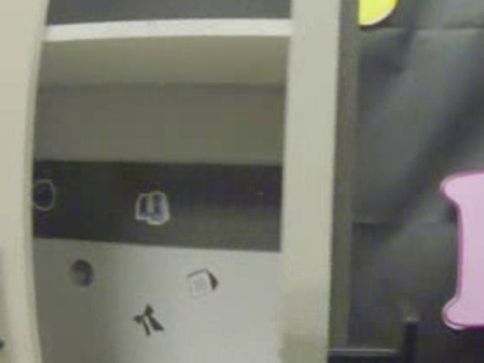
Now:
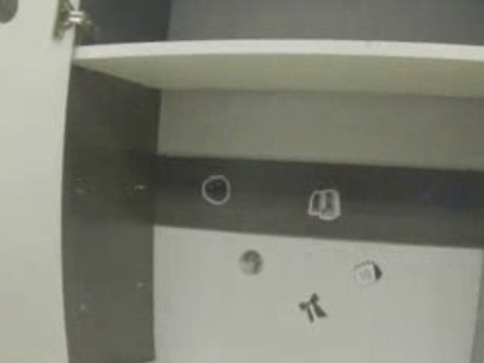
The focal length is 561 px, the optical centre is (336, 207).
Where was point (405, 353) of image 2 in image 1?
out of view
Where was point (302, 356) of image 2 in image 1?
out of view
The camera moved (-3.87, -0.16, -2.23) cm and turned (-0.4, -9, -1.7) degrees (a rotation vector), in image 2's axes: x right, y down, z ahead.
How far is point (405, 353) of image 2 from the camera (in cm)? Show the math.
In image 1: out of view, so can't triangulate
Depth by eye ~ 27.4 cm
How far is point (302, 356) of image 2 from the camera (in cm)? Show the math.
In image 1: out of view, so can't triangulate
Depth by eye ~ 28.1 cm
